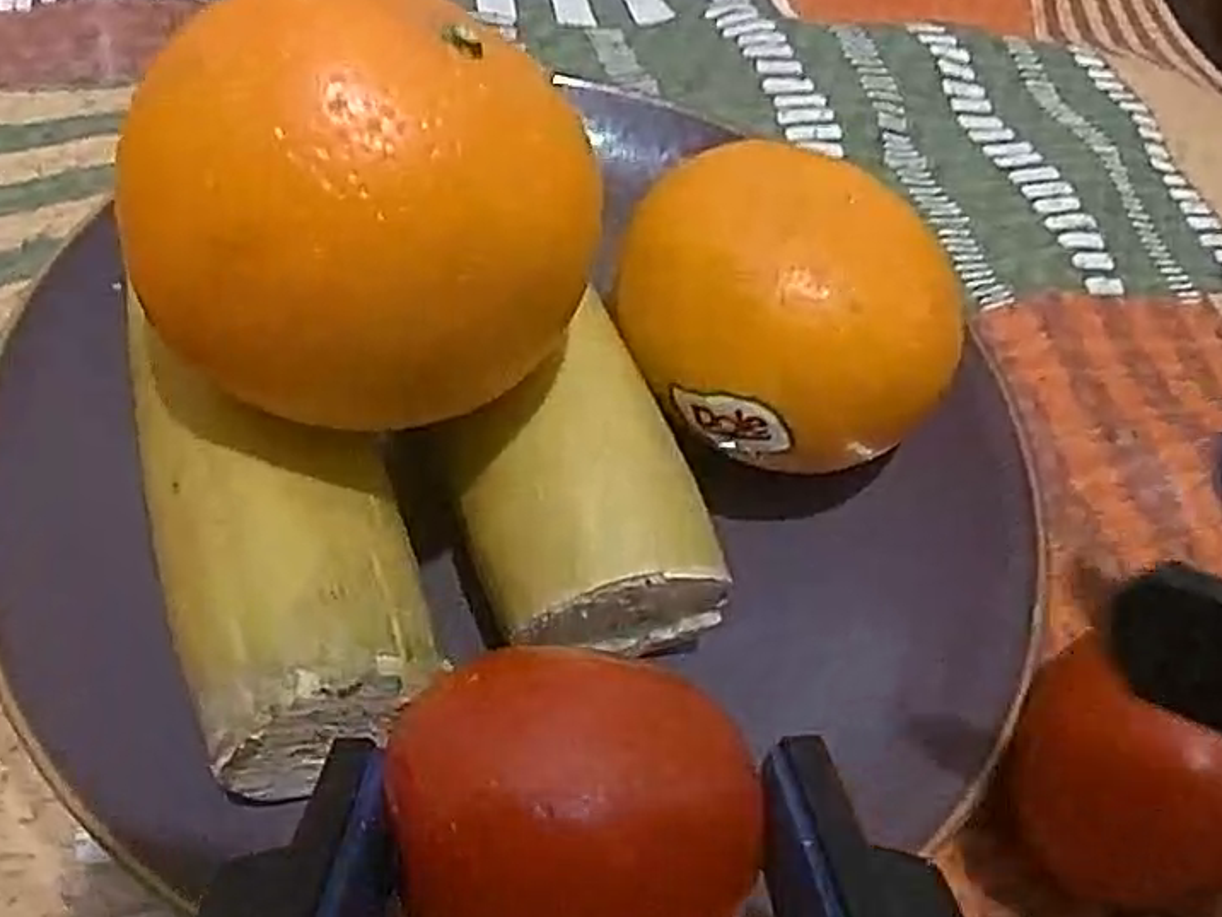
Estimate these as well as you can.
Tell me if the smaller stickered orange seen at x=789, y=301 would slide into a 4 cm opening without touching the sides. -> No
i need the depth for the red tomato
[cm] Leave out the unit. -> 9.7
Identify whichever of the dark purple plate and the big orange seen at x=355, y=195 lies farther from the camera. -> dark purple plate
